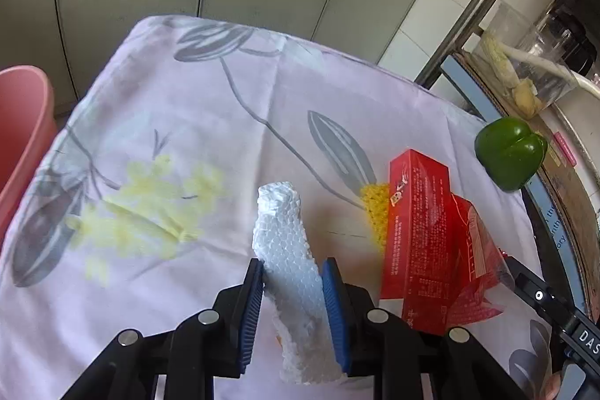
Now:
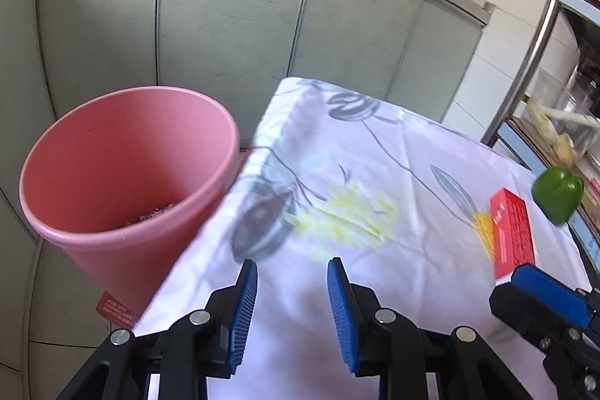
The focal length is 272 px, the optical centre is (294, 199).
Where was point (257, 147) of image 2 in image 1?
[65, 125]
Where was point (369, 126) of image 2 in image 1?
[229, 63]
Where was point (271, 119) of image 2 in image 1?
[97, 80]
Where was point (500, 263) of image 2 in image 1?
[388, 271]
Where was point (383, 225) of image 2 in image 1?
[190, 217]
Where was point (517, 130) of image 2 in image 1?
[466, 67]
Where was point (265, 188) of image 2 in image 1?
[51, 185]
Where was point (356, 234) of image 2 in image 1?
[144, 237]
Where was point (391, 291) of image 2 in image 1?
[181, 321]
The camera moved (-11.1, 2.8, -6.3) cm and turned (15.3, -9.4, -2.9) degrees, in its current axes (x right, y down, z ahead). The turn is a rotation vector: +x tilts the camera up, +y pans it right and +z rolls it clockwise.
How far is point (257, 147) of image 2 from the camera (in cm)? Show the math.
In image 1: (65, 125)
Lens distortion: too large to triangulate
Estimated depth: about 24.4 cm
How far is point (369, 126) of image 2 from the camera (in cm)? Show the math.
In image 1: (229, 63)
Lens distortion: too large to triangulate
Estimated depth: about 32.2 cm
